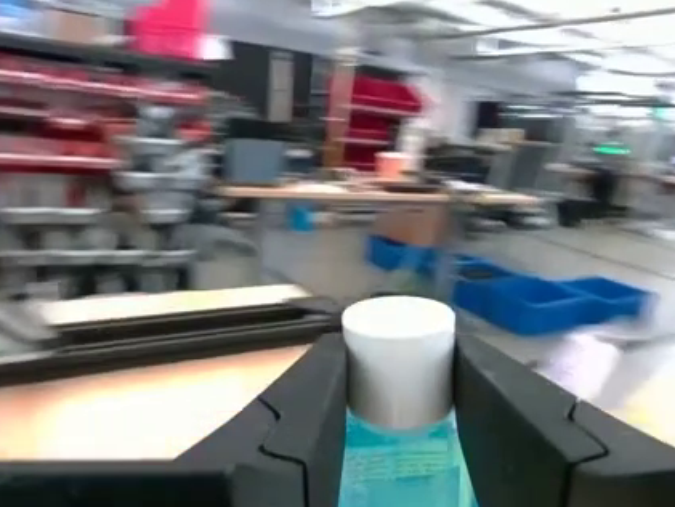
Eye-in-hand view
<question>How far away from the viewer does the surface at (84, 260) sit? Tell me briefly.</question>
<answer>Somewhere near 192 cm.</answer>
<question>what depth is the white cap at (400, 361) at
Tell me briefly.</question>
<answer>Maybe 9 cm.</answer>
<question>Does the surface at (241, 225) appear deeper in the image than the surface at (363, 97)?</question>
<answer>no</answer>
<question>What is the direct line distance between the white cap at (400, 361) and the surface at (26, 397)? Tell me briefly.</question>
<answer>roughly 41 cm</answer>
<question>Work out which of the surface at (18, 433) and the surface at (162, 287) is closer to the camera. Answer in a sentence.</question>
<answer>It looks like the surface at (18, 433) is nearer.</answer>
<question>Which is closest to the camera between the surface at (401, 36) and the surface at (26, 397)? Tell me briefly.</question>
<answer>Going with the surface at (26, 397).</answer>
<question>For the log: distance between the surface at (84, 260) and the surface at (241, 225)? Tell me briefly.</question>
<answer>Just about 182 cm.</answer>
